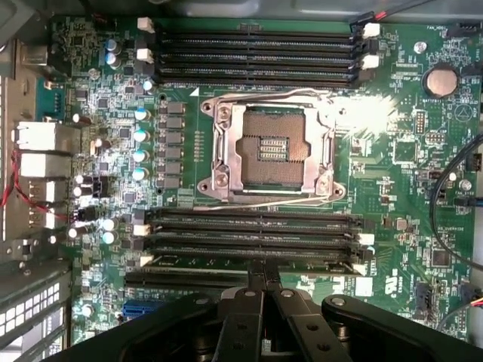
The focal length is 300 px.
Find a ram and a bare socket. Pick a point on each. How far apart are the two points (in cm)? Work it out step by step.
Ram: pixel (196, 266), depth ≈ 20.1 cm
Bare socket: pixel (273, 147), depth ≈ 20.6 cm
Offset across the image ≈ 9.7 cm
Depth offset = 20.6 − 20.1 = 0.5 cm
Total distance = √(offset across the image² + depth offset²) = √(9.7² + 0.5²) = 9.7 cm
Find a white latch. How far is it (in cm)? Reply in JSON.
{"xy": [147, 260], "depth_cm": 19.2}
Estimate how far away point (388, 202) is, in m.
0.20
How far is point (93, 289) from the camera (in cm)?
21.4
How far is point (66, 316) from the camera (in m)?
0.21
